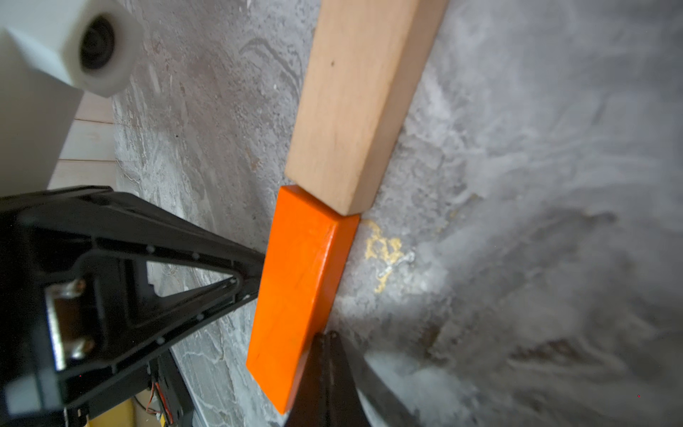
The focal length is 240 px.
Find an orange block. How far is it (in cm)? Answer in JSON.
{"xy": [311, 233], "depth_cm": 7.6}
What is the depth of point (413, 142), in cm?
6.7
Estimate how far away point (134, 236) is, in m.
0.089
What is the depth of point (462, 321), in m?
0.064
